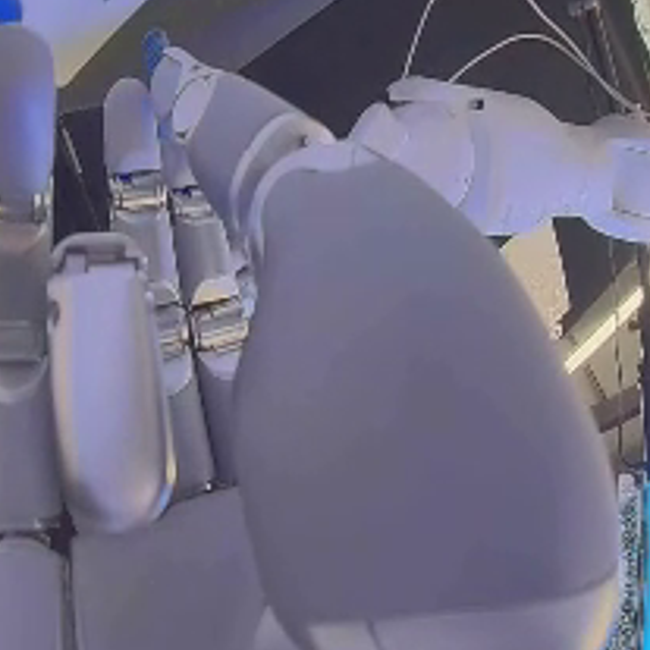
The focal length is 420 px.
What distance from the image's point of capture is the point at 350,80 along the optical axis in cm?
65.9

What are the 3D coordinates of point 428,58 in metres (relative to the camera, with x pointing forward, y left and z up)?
(0.628, -0.178, 0.346)

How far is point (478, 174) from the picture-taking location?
1.073 feet

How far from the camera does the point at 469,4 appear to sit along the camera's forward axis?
58.4 centimetres

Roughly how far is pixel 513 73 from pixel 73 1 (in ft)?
2.25

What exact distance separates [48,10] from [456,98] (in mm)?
317

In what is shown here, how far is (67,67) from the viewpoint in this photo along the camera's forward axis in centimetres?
29.0

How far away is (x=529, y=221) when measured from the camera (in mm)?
364

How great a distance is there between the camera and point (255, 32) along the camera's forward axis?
0.56 m

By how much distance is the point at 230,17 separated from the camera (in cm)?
43.6

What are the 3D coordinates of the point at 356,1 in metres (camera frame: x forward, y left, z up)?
(0.603, -0.058, 0.419)

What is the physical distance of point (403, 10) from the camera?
1.972 ft

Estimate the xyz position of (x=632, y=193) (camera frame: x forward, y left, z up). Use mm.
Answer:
(394, -346, 102)

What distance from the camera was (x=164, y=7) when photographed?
1.025 ft
